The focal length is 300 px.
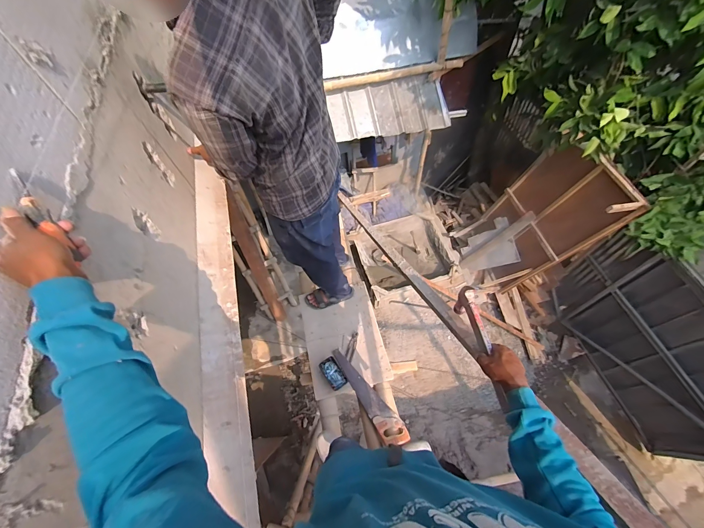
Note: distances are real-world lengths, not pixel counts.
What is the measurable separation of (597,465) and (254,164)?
2.930ft

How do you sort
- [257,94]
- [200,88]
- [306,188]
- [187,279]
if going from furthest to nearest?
[306,188], [187,279], [257,94], [200,88]

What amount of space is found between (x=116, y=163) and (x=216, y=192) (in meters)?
0.404

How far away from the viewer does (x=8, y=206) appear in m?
0.366

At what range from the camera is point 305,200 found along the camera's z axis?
0.904 metres

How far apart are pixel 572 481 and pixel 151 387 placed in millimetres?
565

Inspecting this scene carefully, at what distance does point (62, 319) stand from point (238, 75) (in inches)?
19.42

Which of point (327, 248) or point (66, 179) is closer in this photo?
point (66, 179)

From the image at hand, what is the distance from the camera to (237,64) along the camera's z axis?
1.817ft

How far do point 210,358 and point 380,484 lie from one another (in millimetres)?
516

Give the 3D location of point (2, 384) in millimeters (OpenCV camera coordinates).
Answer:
(-382, 131, 324)

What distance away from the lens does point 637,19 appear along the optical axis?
1.746m

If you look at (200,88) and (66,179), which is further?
(200,88)

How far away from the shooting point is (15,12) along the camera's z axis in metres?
0.471

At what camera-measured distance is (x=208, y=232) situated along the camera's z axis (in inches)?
36.46

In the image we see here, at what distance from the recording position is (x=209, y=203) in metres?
0.996

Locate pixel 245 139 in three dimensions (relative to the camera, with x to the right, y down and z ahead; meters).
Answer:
(-0.235, -0.277, 0.660)

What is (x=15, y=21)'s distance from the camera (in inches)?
18.37

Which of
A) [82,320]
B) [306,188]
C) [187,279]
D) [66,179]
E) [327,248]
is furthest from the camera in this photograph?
[327,248]

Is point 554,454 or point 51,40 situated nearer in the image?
point 554,454

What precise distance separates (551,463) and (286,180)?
0.808 m

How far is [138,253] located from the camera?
61.1cm

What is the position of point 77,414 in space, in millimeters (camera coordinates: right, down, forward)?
(-270, 148, 292)
